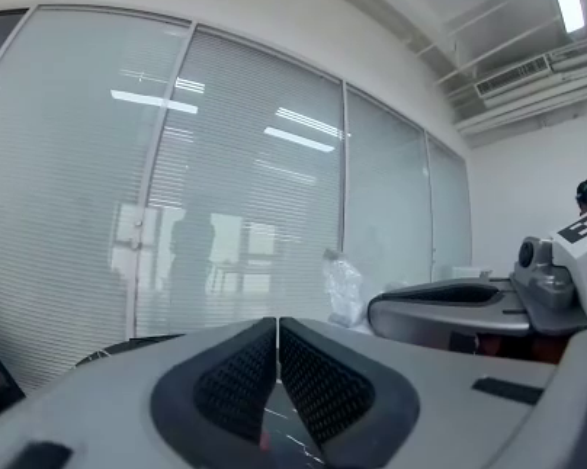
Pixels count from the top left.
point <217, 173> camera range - 94.3 centimetres
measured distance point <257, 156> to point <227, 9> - 104.5 centimetres
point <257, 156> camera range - 103.8 centimetres
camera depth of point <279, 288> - 109.2 centimetres
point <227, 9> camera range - 92.2 centimetres
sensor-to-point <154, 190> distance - 81.2 centimetres
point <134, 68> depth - 71.6 centimetres
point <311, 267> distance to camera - 118.2 centimetres
